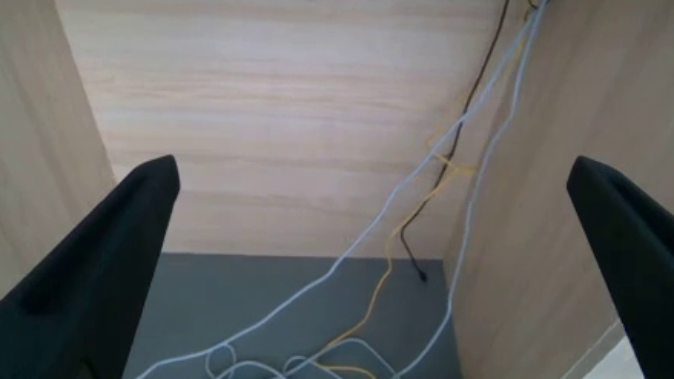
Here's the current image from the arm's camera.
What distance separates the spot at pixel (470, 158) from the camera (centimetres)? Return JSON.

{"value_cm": 106.9}

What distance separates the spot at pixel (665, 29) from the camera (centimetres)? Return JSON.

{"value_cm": 56.3}

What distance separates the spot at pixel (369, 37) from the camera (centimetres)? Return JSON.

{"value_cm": 88.3}

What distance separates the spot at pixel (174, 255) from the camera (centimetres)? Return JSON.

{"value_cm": 128.3}

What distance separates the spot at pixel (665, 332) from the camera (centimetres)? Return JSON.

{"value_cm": 8.9}

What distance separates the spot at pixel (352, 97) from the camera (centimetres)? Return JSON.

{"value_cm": 96.8}

